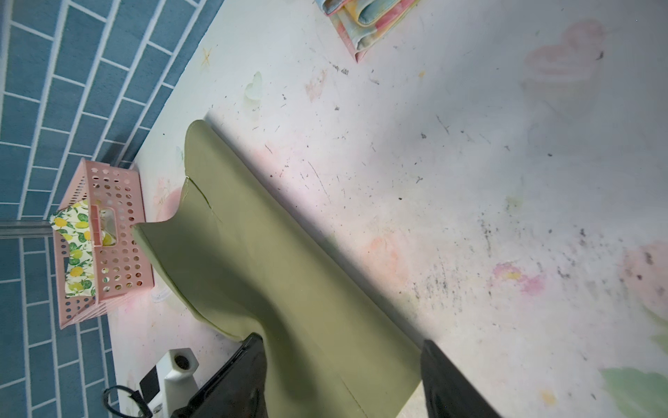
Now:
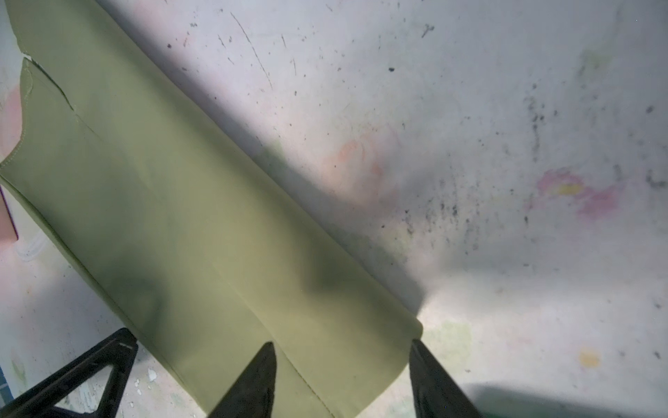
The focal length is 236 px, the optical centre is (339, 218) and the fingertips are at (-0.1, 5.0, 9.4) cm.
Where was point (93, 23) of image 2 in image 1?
[232, 165]
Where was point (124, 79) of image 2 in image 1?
[245, 196]
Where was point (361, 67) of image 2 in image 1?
[382, 196]
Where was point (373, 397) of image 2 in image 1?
[398, 408]
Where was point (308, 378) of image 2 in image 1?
[356, 396]
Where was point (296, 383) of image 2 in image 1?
[348, 399]
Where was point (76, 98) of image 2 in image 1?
[214, 202]
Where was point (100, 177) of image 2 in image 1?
[221, 250]
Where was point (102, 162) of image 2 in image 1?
[224, 241]
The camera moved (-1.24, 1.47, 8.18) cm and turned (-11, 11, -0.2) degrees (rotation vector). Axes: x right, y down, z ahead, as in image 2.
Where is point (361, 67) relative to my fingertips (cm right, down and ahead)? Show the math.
Match in image 1: (382, 196)
Lens distortion: small, but non-square pixels can throw off triangulation
Estimated depth ≈ 12.1 cm
Right of the camera ≈ 1.1 cm
Down from the camera ≈ -7.3 cm
From the fingertips = (right, down, depth) − fingertips = (1.1, -7.3, 12.1) − (-0.1, 5.0, 9.4) = (1.2, -12.3, 2.7) cm
Between the fingers? no
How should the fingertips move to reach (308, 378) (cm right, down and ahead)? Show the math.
Match in image 1: (356, 396)
Lens distortion: small, but non-square pixels can throw off triangulation
Estimated depth ≈ 15.2 cm
Right of the camera ≈ -2.0 cm
Down from the camera ≈ 9.7 cm
From the fingertips = (right, down, depth) − fingertips = (-2.0, 9.7, 15.2) − (-0.1, 5.0, 9.4) = (-1.9, 4.7, 5.8) cm
Between the fingers? no
